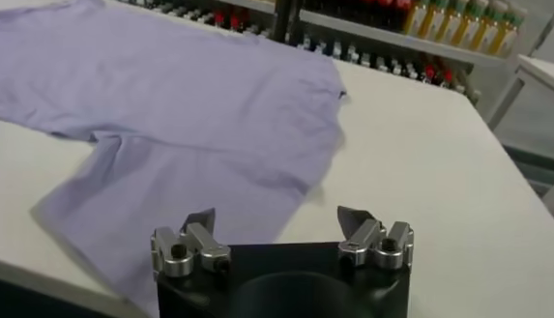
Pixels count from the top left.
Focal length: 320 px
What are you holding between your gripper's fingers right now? I'm not holding anything; my gripper's fingers are open and empty.
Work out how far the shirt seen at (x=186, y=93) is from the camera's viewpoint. 0.429 m
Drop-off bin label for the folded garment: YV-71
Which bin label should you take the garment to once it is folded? YV-71
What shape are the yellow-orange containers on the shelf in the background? Tall and bottle-shaped
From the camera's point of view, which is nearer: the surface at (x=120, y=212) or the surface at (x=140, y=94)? the surface at (x=120, y=212)
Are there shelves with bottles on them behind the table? Yes, there are shelves holding bottles behind the table.
